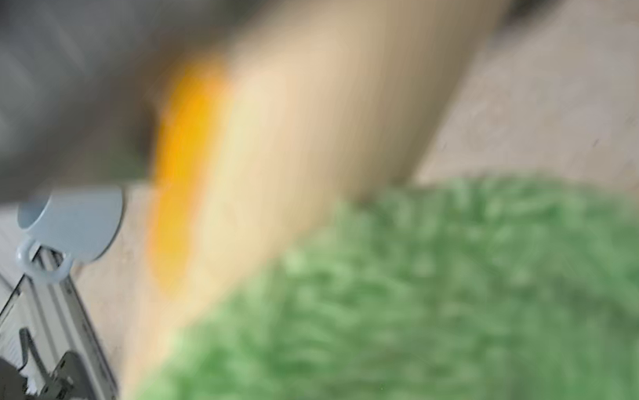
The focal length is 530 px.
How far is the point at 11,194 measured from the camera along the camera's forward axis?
61mm

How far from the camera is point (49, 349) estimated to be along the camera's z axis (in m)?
0.564

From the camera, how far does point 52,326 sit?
57.9cm

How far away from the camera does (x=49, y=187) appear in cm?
6.1

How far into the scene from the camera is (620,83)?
32.9 cm
